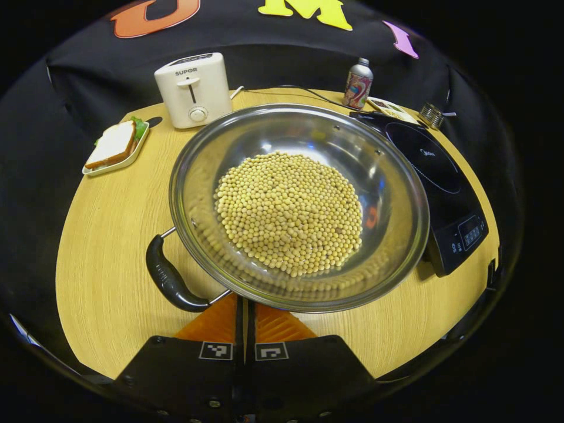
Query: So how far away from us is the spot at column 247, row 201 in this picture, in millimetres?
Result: 211 mm
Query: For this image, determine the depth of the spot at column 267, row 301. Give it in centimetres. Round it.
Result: 11 cm
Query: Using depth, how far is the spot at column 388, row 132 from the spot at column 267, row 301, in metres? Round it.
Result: 0.35 m
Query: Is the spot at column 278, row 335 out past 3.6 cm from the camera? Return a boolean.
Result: True
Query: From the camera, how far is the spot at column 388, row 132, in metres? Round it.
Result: 0.28 m
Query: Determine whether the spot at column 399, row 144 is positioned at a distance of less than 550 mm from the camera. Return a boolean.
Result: True
